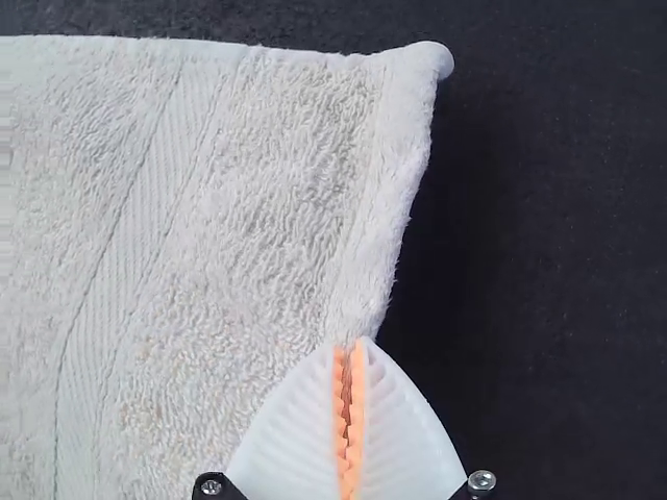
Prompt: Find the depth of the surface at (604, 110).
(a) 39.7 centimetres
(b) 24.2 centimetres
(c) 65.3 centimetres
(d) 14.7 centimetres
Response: d

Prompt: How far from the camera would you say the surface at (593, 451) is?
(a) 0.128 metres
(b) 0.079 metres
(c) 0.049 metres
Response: a

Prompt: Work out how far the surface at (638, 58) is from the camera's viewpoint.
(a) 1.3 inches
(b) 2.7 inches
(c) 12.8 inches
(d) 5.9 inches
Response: d

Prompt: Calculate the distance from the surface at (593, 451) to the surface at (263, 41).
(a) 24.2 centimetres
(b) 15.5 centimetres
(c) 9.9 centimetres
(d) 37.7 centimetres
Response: b

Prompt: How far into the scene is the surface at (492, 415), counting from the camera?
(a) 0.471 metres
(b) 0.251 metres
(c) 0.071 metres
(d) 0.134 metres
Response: d

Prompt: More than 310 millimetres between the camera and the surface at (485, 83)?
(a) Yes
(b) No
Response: b

